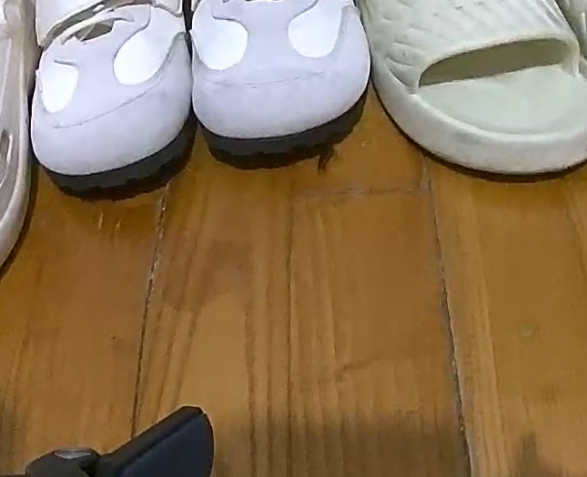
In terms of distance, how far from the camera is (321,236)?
33.9cm

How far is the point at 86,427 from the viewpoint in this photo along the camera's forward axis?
291 millimetres

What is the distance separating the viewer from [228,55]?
0.352m

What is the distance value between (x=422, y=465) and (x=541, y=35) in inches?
8.98

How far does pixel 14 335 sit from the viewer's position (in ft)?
1.065

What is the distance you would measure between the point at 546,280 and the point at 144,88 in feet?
0.742

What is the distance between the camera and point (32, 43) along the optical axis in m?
0.401

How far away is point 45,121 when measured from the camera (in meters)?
0.354

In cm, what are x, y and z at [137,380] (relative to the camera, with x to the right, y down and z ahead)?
(-7.3, 6.4, 30.2)

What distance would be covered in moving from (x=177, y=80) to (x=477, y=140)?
0.532 feet

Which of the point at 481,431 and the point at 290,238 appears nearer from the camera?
the point at 481,431

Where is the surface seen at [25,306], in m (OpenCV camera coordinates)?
(-0.141, 0.034, 0.335)

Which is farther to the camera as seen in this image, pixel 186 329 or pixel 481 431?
pixel 186 329

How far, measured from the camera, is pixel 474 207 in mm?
339

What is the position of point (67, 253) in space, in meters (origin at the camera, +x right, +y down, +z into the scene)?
(-0.122, 0.007, 0.352)

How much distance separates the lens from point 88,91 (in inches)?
13.73

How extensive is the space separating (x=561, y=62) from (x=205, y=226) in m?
0.212

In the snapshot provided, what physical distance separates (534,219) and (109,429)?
0.230 m

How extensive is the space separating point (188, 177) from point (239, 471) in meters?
0.168

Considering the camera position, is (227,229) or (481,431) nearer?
(481,431)

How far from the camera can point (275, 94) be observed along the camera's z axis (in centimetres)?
34.0
